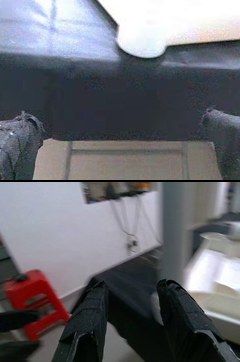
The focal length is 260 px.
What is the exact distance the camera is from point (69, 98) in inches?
10.70

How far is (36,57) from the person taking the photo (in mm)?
255

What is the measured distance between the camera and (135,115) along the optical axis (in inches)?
11.39

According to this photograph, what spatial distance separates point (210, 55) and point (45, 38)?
177mm

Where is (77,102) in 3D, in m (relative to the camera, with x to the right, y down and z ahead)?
(-0.044, 0.014, 0.275)

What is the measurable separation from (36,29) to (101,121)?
4.86 inches

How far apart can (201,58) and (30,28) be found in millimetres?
187

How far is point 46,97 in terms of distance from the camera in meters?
0.268

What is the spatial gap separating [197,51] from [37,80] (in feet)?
0.567

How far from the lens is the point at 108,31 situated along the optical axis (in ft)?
1.017

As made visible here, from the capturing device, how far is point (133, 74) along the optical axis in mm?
267

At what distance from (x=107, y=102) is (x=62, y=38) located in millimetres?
83

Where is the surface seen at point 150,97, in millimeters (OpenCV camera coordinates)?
(32, 8, 280)

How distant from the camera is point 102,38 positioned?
298 millimetres

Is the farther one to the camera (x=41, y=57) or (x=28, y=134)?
(x=41, y=57)

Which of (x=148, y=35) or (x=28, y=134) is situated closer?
(x=28, y=134)

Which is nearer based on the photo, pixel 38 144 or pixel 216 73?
pixel 38 144

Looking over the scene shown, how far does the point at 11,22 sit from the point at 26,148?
246 millimetres

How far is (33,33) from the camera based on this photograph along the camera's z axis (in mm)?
281

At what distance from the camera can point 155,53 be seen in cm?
27.6

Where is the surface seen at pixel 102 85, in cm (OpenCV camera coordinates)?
(-1.8, -0.4, 26.8)
